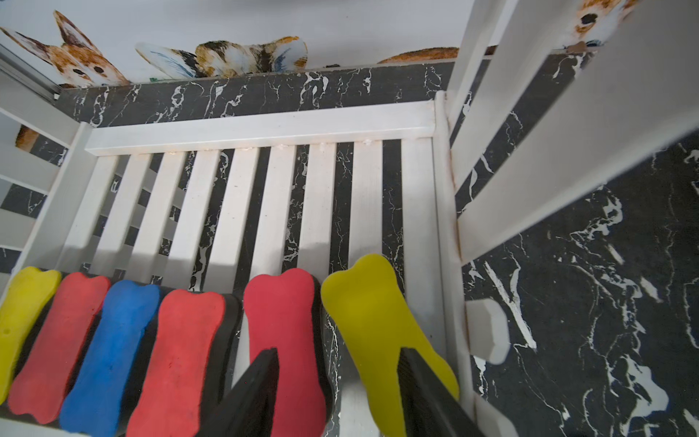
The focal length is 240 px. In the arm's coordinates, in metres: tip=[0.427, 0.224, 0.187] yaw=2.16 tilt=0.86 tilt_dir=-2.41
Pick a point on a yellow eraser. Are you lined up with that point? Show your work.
Yellow eraser: pixel (365, 304)
Spot straight below the gripper: (347, 355)
Gap right in the picture ≈ 0.009 m
Gap up in the picture ≈ 0.021 m
Picture right, in the arm's axes = (cos(yaw), sin(yaw)) = (cos(2.16), sin(2.16)) = (-0.556, 0.831)
Picture up, in the arm's axes = (-sin(yaw), cos(yaw)) = (-0.831, -0.556)
Move = gap right × picture right + gap up × picture up = 0.009 × (-0.556, 0.831) + 0.021 × (-0.831, -0.556) = (-0.022, -0.004) m
Goal = tip + move = (0.427, 0.224) + (-0.022, -0.004) = (0.405, 0.220) m
Distance to move = √((-0.022)² + (-0.004)²) = 0.022 m
Lined up (within 0.02 m)? 0.022 ≥ 0.02, so no
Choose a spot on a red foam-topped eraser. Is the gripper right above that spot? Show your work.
Red foam-topped eraser: pixel (54, 375)
Spot straight below the gripper: (347, 355)
Gap right in the picture ≈ -0.162 m
Gap up in the picture ≈ -0.013 m
Picture right, in the arm's axes = (cos(yaw), sin(yaw)) = (cos(2.16), sin(2.16)) = (-0.556, 0.831)
Picture up, in the arm's axes = (-sin(yaw), cos(yaw)) = (-0.831, -0.556)
Move = gap right × picture right + gap up × picture up = -0.162 × (-0.556, 0.831) + (-0.013) × (-0.831, -0.556) = (0.101, -0.127) m
Goal = tip + move = (0.427, 0.224) + (0.101, -0.127) = (0.528, 0.097) m
Distance to move = √(0.101² + (-0.127)²) = 0.162 m
Lined up (within 0.02 m)? 0.162 ≥ 0.02, so no
